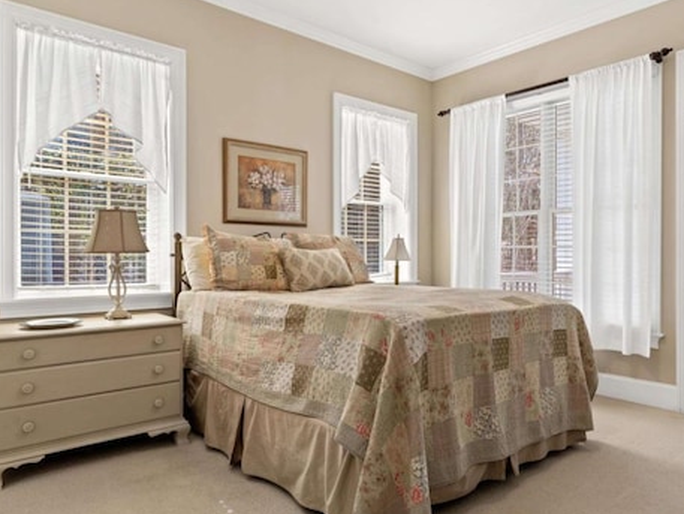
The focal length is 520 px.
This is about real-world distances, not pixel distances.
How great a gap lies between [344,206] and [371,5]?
5.24 ft

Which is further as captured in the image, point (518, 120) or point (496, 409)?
point (518, 120)

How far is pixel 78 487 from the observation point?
245cm

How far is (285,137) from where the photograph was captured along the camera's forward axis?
4.19m

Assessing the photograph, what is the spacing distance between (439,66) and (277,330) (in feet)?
12.0

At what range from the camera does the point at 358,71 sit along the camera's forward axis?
184 inches

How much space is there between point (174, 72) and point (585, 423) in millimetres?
3377

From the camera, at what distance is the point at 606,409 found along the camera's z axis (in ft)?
11.2

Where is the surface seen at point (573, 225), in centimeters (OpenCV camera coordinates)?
(184, -25, 393)

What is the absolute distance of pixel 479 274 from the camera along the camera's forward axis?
4.63m

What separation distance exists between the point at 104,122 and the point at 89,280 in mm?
994

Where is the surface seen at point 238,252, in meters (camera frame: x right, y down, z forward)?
(-0.63, -0.03, 3.31)

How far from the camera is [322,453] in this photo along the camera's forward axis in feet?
6.76

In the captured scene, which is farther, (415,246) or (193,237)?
(415,246)

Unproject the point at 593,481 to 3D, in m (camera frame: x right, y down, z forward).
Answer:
(1.18, 1.05, 2.30)

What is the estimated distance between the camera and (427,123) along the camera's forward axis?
5211 millimetres

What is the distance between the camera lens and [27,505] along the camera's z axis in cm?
228

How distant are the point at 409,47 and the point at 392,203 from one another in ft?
4.66

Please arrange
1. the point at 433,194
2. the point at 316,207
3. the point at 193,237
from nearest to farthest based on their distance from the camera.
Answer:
the point at 193,237, the point at 316,207, the point at 433,194

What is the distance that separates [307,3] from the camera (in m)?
3.91

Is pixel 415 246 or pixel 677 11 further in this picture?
pixel 415 246

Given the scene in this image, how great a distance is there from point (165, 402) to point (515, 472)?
189 centimetres

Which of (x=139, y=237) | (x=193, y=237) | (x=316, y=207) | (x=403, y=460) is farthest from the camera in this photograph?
(x=316, y=207)
